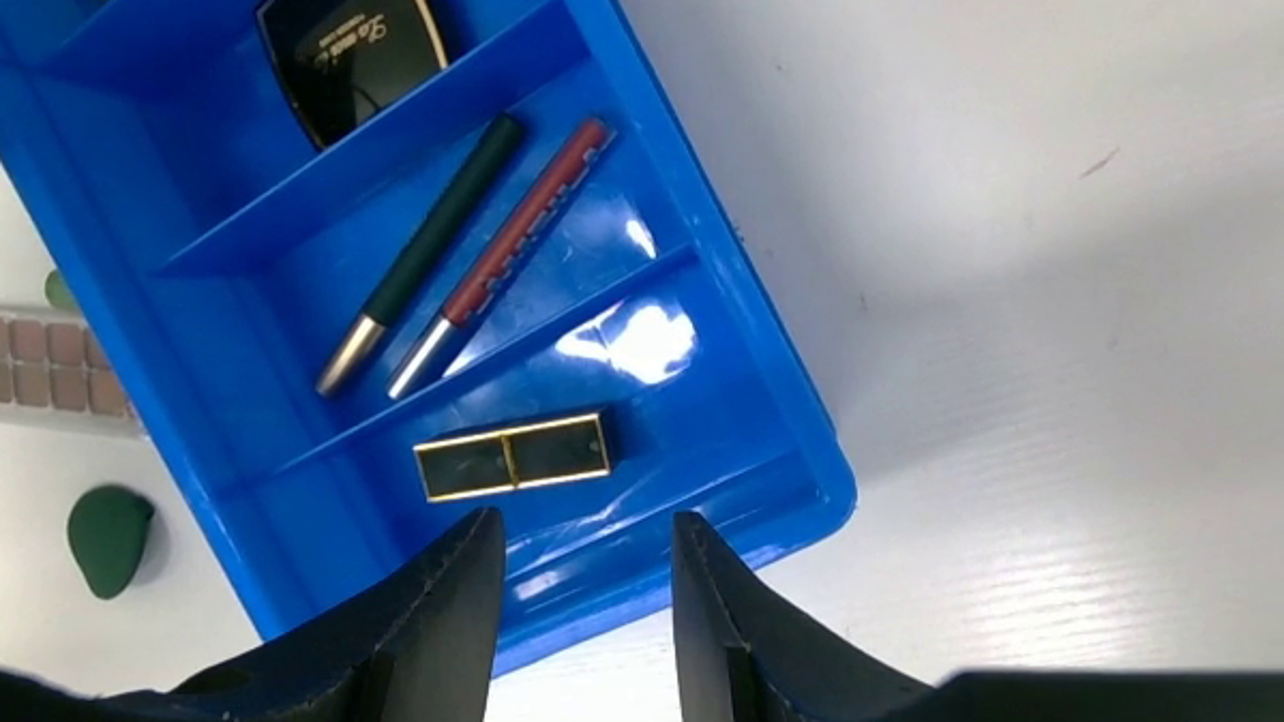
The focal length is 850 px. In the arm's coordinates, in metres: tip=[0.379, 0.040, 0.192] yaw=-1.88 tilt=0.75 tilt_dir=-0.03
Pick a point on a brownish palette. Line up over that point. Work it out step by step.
Brownish palette: at (1, 363)
Going straight down, the gripper lands at: (721, 405)
Gap right in the image ≈ -0.334 m
Gap up in the image ≈ 0.009 m
Image right, in the arm's axes = (cos(yaw), sin(yaw)) = (cos(-1.88), sin(-1.88)) = (-0.304, -0.953)
Image up, in the arm's axes = (-sin(yaw), cos(yaw)) = (0.953, -0.304)
Move = gap right * image right + gap up * image up = -0.334 * (-0.304, -0.953) + 0.009 * (0.953, -0.304) = (0.110, 0.316) m
Target = tip + move = (0.379, 0.040) + (0.110, 0.316) = (0.489, 0.356) m
Length of the move = sqrt(0.110^2 + 0.316^2) = 0.335 m
Lined up before moving (within 0.02 m)? 0.335 >= 0.02, so no
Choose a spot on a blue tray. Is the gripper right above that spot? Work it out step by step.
Blue tray: at (219, 245)
Going straight down, the gripper lands at: (721, 405)
Gap right in the image ≈ -0.170 m
Gap up in the image ≈ 0.058 m
Image right, in the arm's axes = (cos(yaw), sin(yaw)) = (cos(-1.88), sin(-1.88)) = (-0.304, -0.953)
Image up, in the arm's axes = (-sin(yaw), cos(yaw)) = (0.953, -0.304)
Move = gap right * image right + gap up * image up = -0.170 * (-0.304, -0.953) + 0.058 * (0.953, -0.304) = (0.107, 0.144) m
Target = tip + move = (0.379, 0.040) + (0.107, 0.144) = (0.486, 0.184) m
Length of the move = sqrt(0.107^2 + 0.144^2) = 0.179 m
Lined up (within 0.02 m)? 0.179 >= 0.02, so no
